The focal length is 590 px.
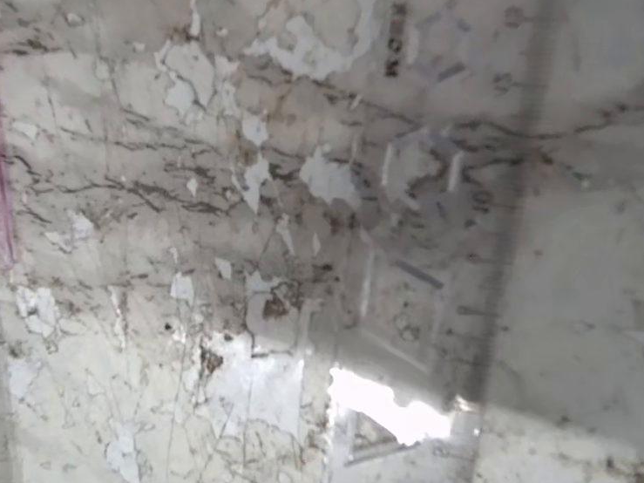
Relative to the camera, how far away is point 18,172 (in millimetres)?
123

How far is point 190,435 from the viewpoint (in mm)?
137

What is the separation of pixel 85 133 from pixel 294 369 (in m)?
0.07

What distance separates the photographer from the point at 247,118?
115 millimetres

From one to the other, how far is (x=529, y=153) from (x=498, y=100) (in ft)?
0.04

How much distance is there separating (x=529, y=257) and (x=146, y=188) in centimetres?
7.7

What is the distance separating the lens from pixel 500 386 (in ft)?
0.41

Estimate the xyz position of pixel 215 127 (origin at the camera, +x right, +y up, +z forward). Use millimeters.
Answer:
(-22, 22, 116)

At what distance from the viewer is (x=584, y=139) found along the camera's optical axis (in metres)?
0.11

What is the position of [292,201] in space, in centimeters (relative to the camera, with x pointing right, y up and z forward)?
(-0.7, 0.8, 11.9)

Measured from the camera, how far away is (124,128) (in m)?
0.12

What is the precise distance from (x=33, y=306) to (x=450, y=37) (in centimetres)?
10.7

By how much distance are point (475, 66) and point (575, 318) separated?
4.8 cm

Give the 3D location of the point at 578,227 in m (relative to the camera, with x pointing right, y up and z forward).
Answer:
(0.045, 0.003, 0.115)

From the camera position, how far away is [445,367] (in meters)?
0.13

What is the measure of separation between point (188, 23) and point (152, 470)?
9.9 centimetres

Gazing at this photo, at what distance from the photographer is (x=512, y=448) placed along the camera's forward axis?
129 millimetres

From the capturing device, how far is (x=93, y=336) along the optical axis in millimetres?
133
